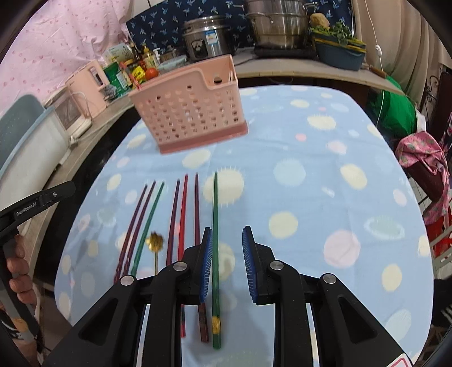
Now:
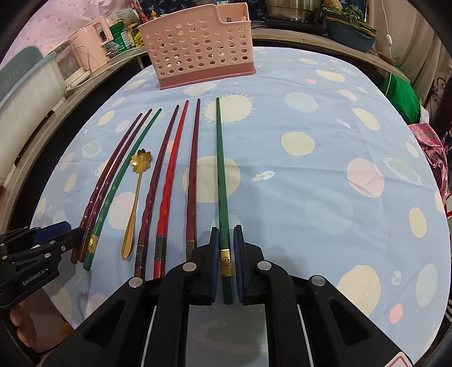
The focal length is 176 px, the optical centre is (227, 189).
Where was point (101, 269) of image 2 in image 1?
hidden
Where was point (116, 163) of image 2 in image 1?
[133, 240]
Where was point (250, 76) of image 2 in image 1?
[243, 139]
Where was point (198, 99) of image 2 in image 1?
[196, 175]
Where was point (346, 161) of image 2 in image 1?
[325, 237]
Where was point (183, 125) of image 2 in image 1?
[185, 207]
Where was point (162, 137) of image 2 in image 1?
[168, 219]
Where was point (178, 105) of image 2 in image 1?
[178, 180]
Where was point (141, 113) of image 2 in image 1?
[147, 185]
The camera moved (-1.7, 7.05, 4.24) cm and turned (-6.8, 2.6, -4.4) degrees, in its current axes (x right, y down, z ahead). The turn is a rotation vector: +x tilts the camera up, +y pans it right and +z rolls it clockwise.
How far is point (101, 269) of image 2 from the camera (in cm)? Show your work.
Match in image 1: hidden, so can't triangulate
Estimated depth ≈ 12.3 cm
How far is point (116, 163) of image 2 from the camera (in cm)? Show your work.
Match in image 1: (133, 240)
Lens distortion: too large to triangulate
Estimated depth ≈ 19.1 cm
